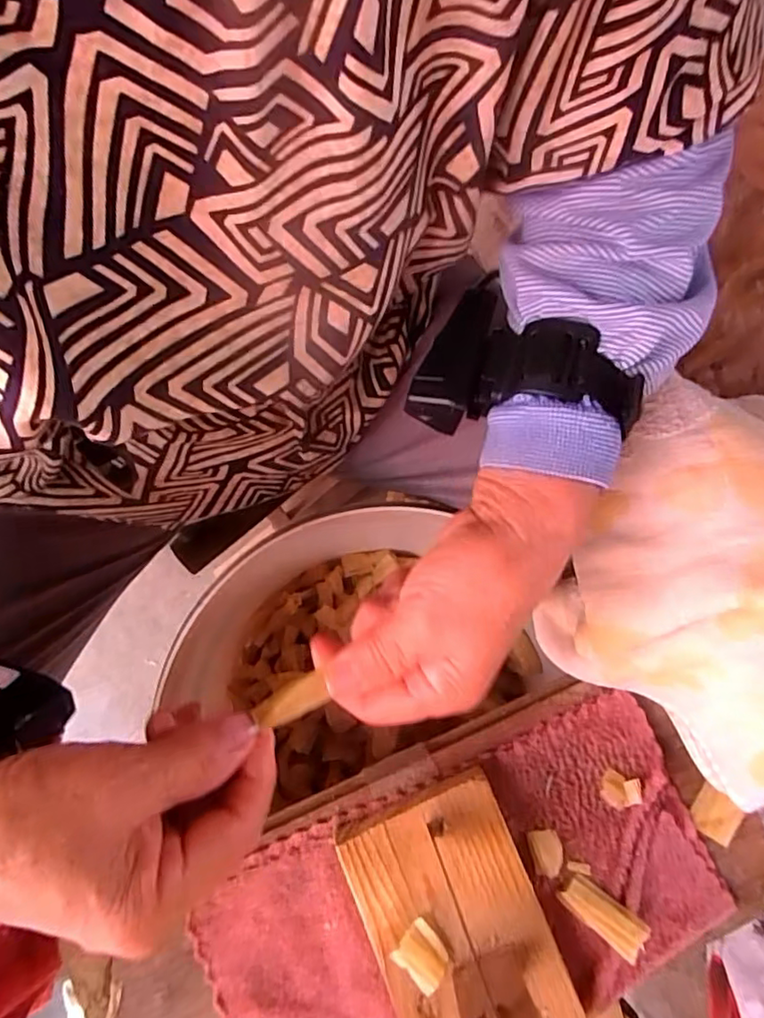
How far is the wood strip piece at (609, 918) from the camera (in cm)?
33.1
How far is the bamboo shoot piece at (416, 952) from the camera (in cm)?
30.9
